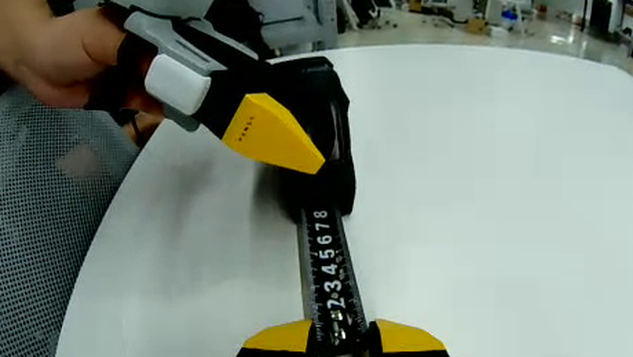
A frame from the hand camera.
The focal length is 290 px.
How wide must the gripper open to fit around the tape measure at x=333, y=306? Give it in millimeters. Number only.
25
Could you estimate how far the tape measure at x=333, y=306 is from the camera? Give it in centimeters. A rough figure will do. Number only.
11
